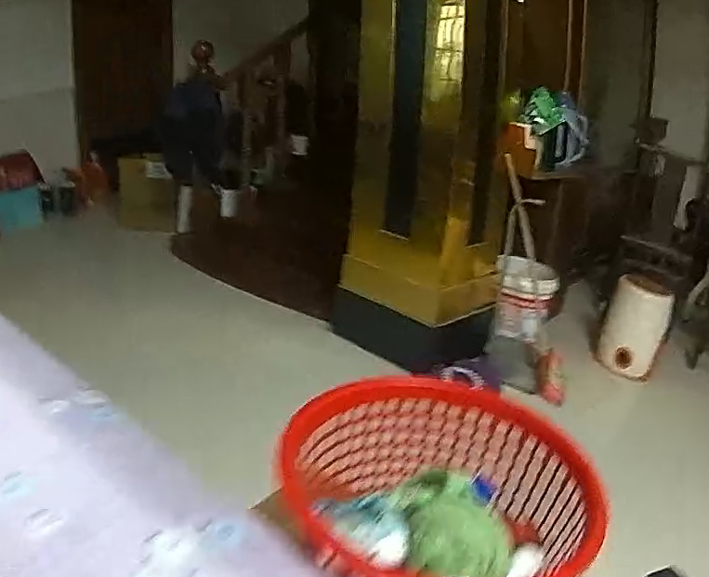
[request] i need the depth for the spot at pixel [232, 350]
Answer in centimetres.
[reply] About 212.5 cm
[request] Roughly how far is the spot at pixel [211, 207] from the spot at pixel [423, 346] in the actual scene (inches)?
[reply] About 68.2 in
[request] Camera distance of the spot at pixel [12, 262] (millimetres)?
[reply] About 2942 mm
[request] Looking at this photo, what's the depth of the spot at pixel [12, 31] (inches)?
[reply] About 138.7 in
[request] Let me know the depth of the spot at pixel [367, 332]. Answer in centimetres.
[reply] About 220.3 cm
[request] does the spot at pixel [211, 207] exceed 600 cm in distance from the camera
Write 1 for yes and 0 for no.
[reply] 0
